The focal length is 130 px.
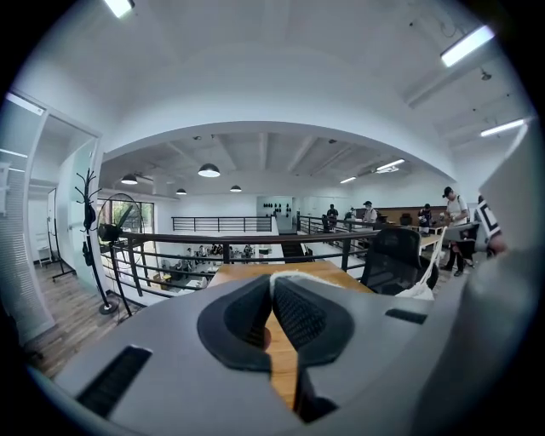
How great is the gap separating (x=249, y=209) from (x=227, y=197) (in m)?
1.369

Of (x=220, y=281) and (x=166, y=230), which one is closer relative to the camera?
(x=220, y=281)

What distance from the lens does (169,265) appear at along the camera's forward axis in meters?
6.088

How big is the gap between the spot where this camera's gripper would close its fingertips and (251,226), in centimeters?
702.5

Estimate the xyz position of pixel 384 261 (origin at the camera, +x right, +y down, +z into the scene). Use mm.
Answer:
(699, 294, 608)

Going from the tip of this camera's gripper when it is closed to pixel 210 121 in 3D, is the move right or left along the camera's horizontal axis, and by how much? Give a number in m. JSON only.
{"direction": "left", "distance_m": 0.617}

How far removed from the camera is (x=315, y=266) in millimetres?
1020

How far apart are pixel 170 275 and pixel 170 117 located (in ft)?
23.002

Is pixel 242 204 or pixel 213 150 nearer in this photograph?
pixel 213 150

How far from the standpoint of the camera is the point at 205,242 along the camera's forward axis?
116.4 cm

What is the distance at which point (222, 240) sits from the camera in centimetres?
118.1

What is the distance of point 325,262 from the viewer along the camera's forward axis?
110.3cm

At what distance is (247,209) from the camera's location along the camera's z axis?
6941 millimetres

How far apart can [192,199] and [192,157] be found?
2.888 m

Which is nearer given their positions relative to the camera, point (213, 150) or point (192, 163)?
point (213, 150)

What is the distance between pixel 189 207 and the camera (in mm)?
6627

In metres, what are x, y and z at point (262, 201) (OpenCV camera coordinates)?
(-0.429, -0.719, 7.235)

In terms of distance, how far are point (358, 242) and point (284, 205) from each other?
15.941 feet

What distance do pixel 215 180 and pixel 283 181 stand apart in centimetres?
364.8

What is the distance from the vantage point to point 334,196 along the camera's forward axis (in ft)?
22.493

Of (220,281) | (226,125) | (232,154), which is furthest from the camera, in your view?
(232,154)

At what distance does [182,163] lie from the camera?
15.798 ft

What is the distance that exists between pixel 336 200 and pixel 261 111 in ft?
22.754

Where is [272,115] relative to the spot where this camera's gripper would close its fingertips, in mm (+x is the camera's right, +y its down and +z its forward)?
(11, -1062, 1015)

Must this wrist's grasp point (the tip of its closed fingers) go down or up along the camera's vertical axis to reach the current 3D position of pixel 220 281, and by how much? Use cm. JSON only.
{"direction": "down", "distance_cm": 40.2}

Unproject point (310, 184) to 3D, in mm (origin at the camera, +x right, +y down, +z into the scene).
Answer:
(2214, -1643, 6827)

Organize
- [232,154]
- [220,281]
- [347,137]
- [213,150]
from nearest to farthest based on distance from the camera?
[220,281]
[347,137]
[213,150]
[232,154]
